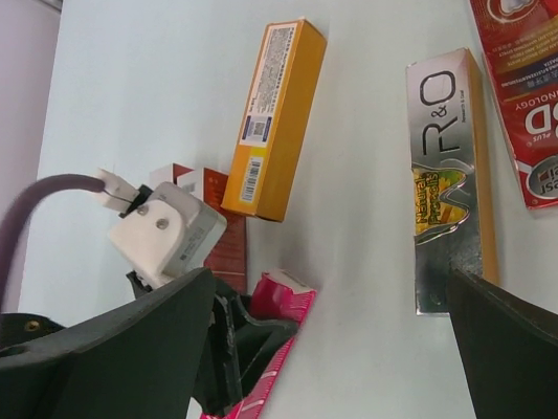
Forward distance along the gripper's axis, fingertips to the pink carton at [282, 296], in inches?
approximately 3.4 inches
Tell me if the pink carton at [282, 296] is further right than the fingers. Answer yes or no.
no
